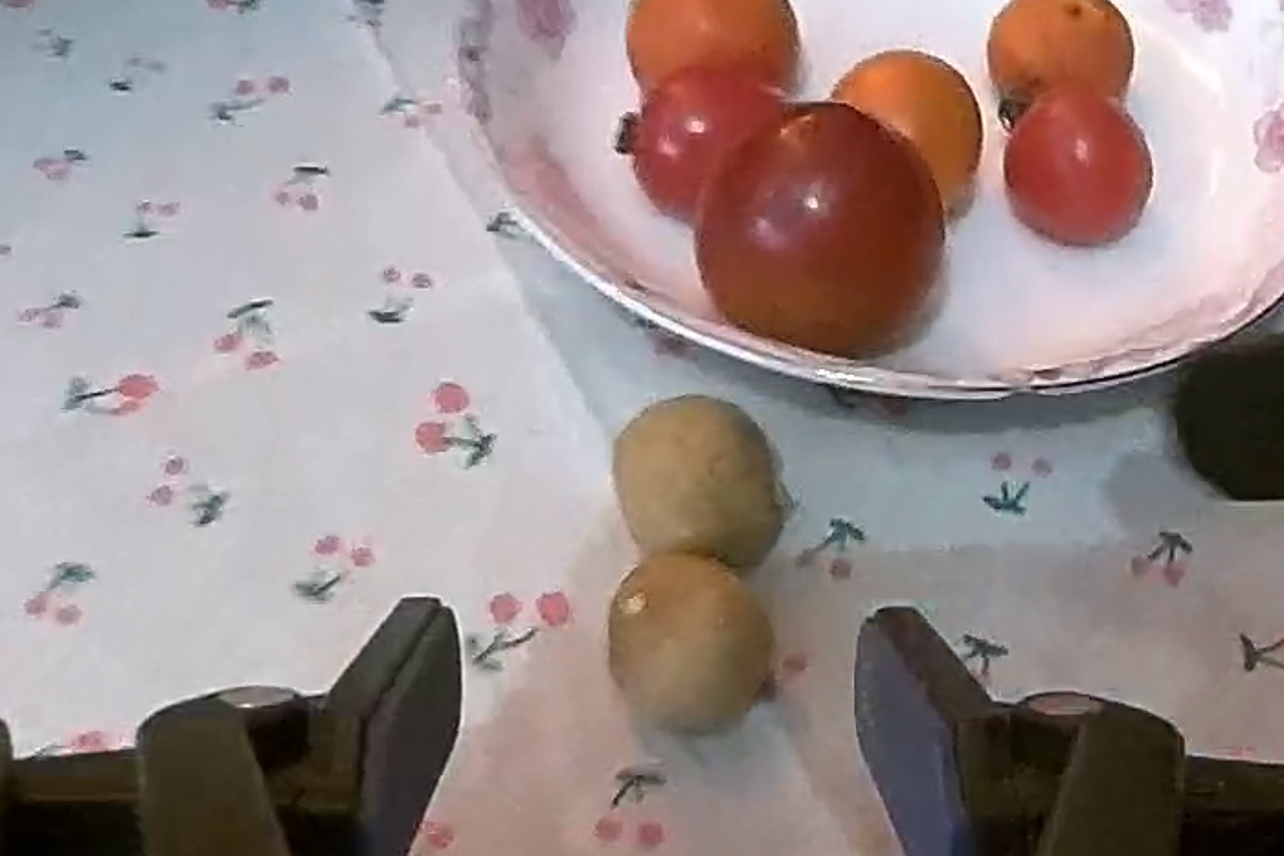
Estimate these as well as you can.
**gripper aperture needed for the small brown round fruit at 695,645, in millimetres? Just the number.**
26

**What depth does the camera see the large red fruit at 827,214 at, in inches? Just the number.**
8.6

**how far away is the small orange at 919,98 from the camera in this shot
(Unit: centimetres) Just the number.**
25.0

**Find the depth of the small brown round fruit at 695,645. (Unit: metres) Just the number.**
0.195

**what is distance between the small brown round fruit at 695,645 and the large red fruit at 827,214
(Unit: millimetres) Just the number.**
72

